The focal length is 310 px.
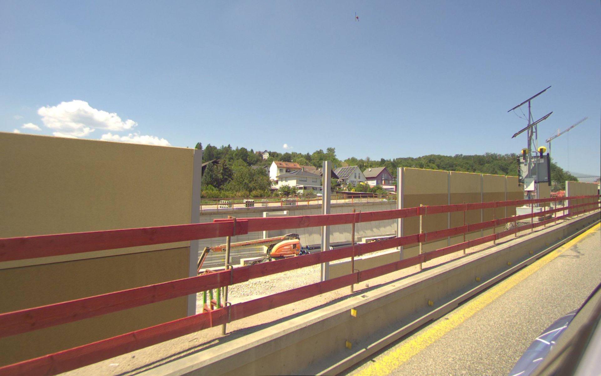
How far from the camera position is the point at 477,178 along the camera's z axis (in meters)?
20.3

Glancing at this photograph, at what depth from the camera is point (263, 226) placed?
114ft

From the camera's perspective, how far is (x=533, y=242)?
6638 mm

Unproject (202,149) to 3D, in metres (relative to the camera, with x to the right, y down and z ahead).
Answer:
(-2.53, -0.91, 8.36)

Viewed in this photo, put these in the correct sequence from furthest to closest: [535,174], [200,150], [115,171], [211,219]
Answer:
1. [211,219]
2. [535,174]
3. [200,150]
4. [115,171]

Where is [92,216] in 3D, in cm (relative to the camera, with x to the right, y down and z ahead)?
(-441, 67, 673)

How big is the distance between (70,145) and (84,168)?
0.52m

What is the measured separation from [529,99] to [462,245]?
8.38 metres

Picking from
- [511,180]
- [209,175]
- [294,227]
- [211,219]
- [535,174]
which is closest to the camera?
[535,174]

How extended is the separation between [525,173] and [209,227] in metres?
25.7

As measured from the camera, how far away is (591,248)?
7732mm

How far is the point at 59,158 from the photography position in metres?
6.37

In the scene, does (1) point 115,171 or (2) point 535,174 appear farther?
(2) point 535,174

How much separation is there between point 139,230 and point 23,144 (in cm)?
273

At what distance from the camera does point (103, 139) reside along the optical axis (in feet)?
22.5

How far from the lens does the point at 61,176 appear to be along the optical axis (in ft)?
21.0

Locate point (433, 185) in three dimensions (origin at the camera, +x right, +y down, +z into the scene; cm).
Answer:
(728, 3, 1650)

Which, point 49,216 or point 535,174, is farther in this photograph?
point 535,174

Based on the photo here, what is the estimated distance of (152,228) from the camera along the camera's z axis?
7486 millimetres

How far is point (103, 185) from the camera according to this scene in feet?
22.5

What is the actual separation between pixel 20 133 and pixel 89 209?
1.84 metres

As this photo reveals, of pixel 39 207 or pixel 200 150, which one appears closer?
pixel 39 207

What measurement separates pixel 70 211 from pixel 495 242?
33.8 ft
